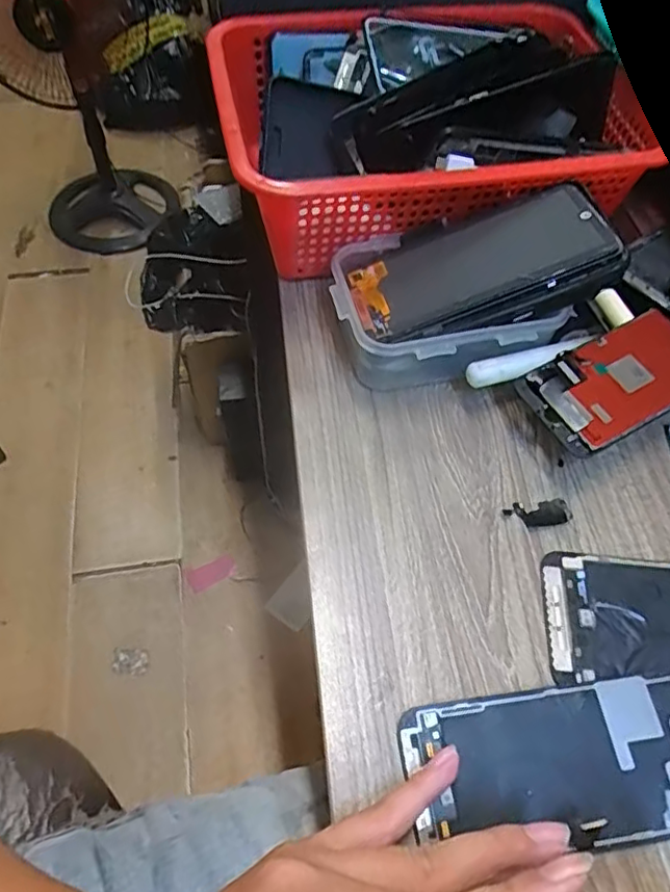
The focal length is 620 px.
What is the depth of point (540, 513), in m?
0.355
